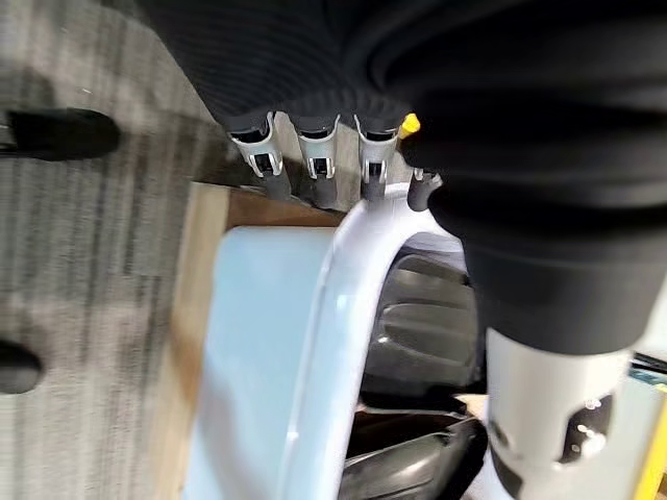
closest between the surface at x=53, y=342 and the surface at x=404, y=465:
The surface at x=404, y=465.
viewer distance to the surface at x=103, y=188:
465 mm.
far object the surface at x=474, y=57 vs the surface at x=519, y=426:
The surface at x=519, y=426.
